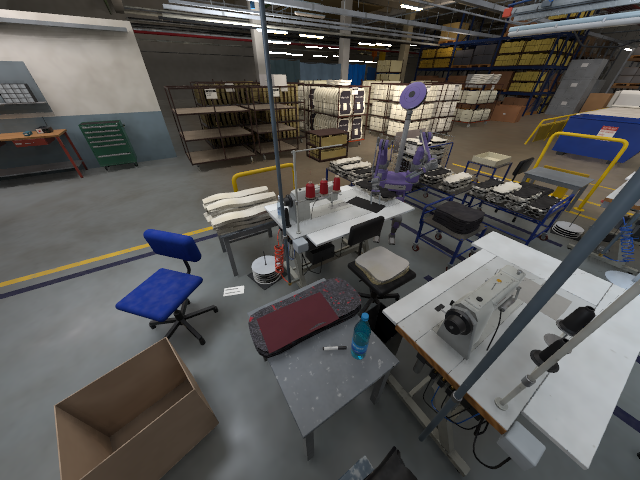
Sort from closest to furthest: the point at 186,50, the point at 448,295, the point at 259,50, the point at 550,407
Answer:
the point at 550,407
the point at 448,295
the point at 259,50
the point at 186,50

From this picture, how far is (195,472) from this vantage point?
127.3 centimetres

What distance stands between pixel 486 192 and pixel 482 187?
93mm

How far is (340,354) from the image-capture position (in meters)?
1.263

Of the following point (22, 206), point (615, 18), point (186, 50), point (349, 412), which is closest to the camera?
point (349, 412)

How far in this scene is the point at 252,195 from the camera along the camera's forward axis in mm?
2469

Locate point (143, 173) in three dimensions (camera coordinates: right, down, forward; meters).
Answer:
(-3.989, -1.503, 5.158)

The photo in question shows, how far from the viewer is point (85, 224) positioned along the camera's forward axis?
3.382 meters

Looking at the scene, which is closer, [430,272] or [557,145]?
[430,272]

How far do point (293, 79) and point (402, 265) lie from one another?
52.431 feet

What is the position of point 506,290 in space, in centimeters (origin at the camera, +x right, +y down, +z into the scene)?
(87.3, 23.6, 106.9)

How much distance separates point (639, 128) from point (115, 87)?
1196.2 centimetres

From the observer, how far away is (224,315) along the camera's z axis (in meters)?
2.110

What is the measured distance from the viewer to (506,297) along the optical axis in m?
1.110

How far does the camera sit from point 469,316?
38.30 inches

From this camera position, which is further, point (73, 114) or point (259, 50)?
point (259, 50)

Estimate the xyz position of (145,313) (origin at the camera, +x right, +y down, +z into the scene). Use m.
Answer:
(-1.177, 0.496, 1.539)

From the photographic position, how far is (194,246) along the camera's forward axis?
1.682 metres

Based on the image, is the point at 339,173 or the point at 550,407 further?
the point at 339,173

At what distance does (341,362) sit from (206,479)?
3.236ft

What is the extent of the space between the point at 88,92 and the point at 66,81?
0.320 metres

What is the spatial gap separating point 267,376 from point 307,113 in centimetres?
809.3

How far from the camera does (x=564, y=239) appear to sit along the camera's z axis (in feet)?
10.299
